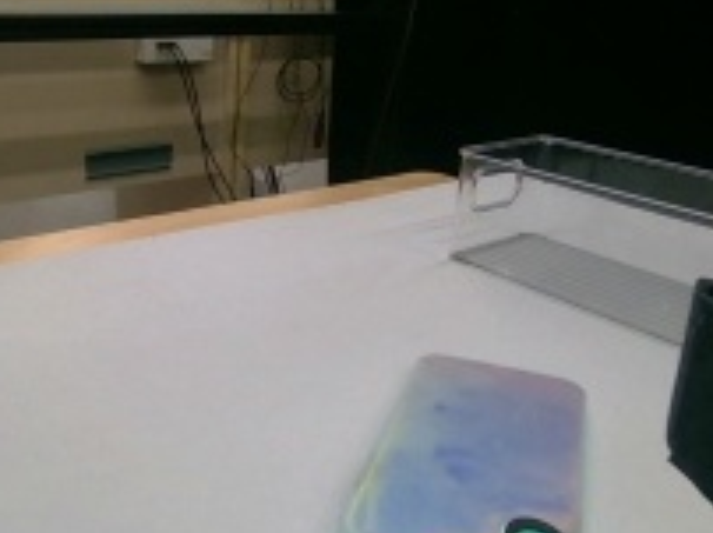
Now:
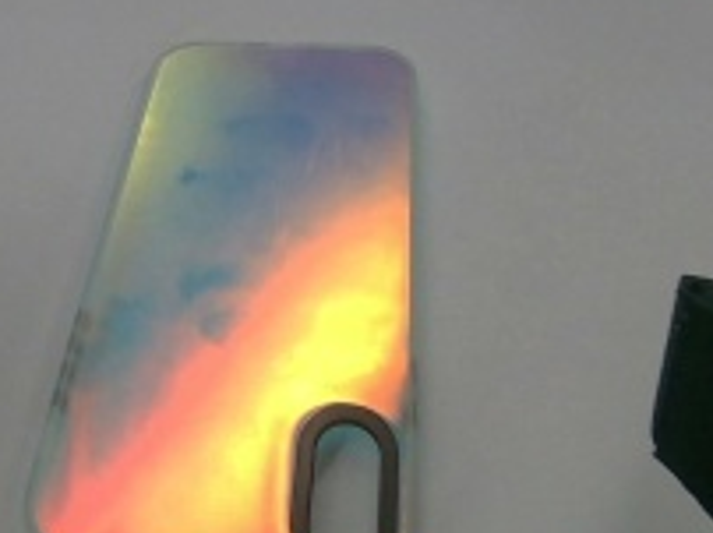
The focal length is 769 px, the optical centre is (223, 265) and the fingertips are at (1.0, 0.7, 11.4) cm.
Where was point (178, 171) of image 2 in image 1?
[433, 404]
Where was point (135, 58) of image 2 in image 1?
[400, 359]
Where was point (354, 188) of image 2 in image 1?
[545, 432]
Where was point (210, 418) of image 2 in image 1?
[453, 507]
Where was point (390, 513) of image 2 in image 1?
out of view
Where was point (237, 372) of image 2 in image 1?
[470, 492]
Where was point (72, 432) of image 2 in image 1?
[370, 496]
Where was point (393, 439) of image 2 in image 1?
out of view
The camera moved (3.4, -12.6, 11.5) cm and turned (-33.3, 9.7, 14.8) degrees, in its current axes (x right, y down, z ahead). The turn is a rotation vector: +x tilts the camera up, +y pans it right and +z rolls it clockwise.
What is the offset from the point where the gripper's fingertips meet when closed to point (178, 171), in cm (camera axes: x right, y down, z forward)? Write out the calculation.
In image 1: (433, 404)
Lens distortion: small
With the camera's turn undone = (433, 404) rotated by (33.3, -9.7, -14.8) degrees = (276, -102)
Shift in y = -102 - 171 = -273 px
Pixels from centre = -102 - 265 = -367 px
Depth = (focal length * move down - pixels from centre * move ahead) / shift = (769 * (-12.6) - (-367) * 11.5) / (-273) = (-9689.4 - (-4220.5)) / (-273) = -5468.9 / (-273) = 20.0 cm
Right of the camera = (x - centre x) * depth / focal length = (178 - 223) * 20.0 / 769 = -1.2 cm
Down from the camera = (y - centre y) * depth / focal length = (171 - 265) * 20.0 / 769 = -2.4 cm
Offset = (right, down, depth) - fingertips = (-1.2, -2.4, 20.0) - (1.0, 0.7, 11.4) = (-2.2, -3.1, 8.6) cm
Is that point where the fingertips would close? no
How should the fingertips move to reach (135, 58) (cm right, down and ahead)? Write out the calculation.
In image 1: (400, 359)
Lens distortion: small
With the camera's turn undone = (400, 359) rotated by (33.3, -9.7, -14.8) degrees = (234, -146)
Shift in y = -146 - 58 = -204 px
Pixels from centre = -146 - 265 = -411 px
Depth = (focal length * move down - pixels from centre * move ahead) / shift = (769 * (-12.6) - (-411) * 11.5) / (-204) = (-9689.4 - (-4726.5)) / (-204) = -4962.9 / (-204) = 24.3 cm
Right of the camera = (x - centre x) * depth / focal length = (135 - 223) * 24.3 / 769 = -2.8 cm
Down from the camera = (y - centre y) * depth / focal length = (58 - 265) * 24.3 / 769 = -6.5 cm
Offset = (right, down, depth) - fingertips = (-2.8, -6.5, 24.3) - (1.0, 0.7, 11.4) = (-3.8, -7.2, 12.9) cm
Is that point where the fingertips would close? no
